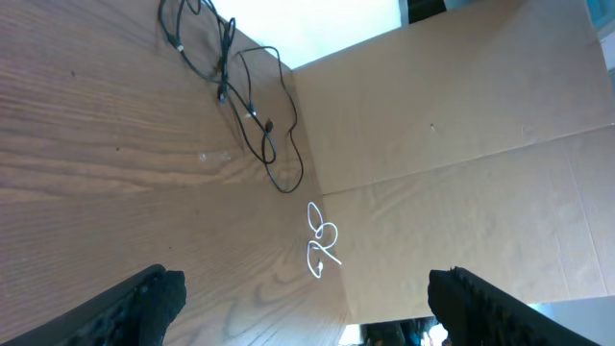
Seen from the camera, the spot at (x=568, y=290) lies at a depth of 77.8 cm.
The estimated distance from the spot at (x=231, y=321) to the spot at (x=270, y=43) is 66.1 cm.
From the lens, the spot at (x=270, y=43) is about 81.2 cm away.
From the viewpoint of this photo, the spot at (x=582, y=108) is 75.1 cm away.
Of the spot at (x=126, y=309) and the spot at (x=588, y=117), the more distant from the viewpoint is the spot at (x=588, y=117).
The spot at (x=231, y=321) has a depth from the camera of 44.5 cm.
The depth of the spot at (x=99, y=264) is 29.5 cm.
